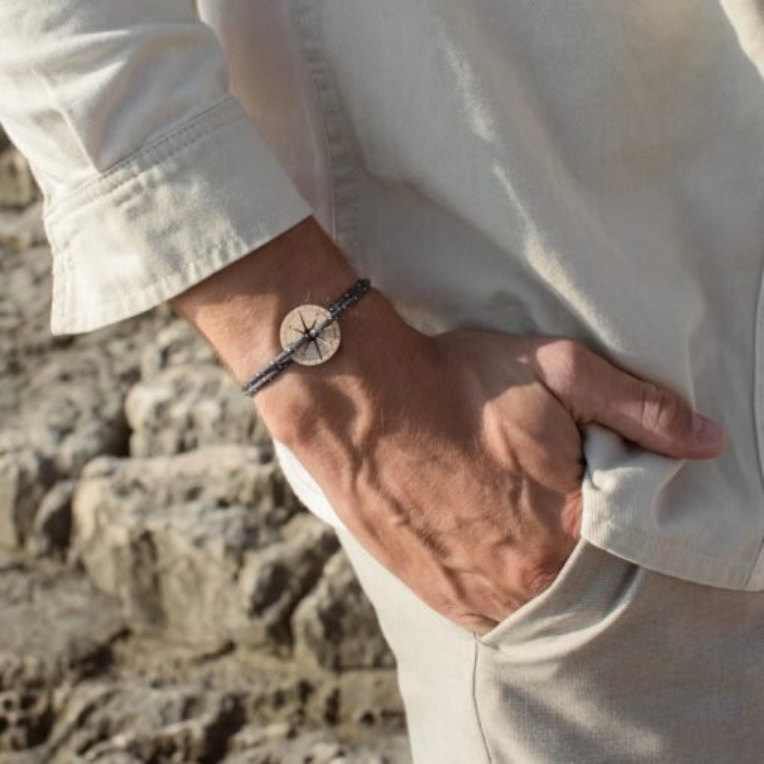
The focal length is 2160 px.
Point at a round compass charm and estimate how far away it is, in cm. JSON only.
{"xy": [307, 328], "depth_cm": 83.0}
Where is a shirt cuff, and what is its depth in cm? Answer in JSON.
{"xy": [165, 219], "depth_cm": 82.8}
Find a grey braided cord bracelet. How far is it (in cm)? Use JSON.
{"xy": [306, 337], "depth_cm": 82.9}
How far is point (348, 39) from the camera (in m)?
0.840
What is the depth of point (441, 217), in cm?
86.0
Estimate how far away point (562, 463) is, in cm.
83.0
